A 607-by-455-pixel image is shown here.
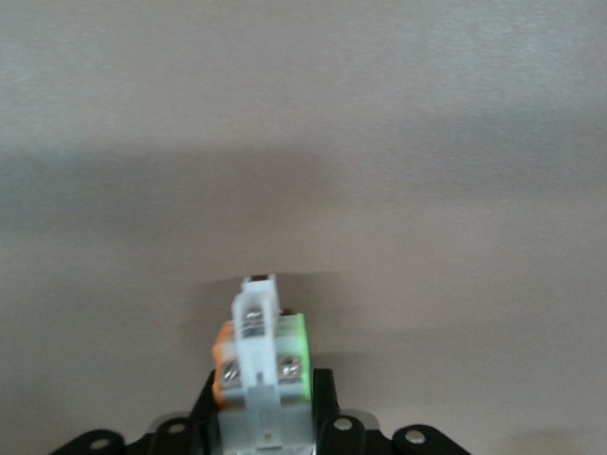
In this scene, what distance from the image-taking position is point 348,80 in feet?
0.449

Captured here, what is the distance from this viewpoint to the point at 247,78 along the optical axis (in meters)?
0.135

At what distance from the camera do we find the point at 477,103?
141mm

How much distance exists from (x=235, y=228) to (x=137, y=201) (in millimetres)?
35

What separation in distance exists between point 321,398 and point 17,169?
0.128m

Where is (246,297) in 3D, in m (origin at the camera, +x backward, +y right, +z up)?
(-0.135, -0.019, -0.023)

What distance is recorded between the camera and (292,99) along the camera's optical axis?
138 millimetres

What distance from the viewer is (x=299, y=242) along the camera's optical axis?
0.151 meters

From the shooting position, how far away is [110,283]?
0.497ft

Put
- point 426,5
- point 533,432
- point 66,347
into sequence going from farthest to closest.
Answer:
point 533,432 → point 66,347 → point 426,5

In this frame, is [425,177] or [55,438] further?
[55,438]

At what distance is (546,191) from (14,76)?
0.185 m

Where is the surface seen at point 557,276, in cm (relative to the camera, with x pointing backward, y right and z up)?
(-15.9, 9.8, -1.9)

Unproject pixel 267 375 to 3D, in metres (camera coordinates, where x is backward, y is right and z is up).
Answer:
(-0.126, -0.011, -0.045)

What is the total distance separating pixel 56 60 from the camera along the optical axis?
0.131 m

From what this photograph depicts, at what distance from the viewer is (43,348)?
0.157m

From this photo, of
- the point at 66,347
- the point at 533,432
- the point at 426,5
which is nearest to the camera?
the point at 426,5

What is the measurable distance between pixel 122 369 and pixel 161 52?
0.389 ft

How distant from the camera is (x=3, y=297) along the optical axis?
15.1cm

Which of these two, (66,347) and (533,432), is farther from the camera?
(533,432)

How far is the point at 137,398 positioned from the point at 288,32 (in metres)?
0.149
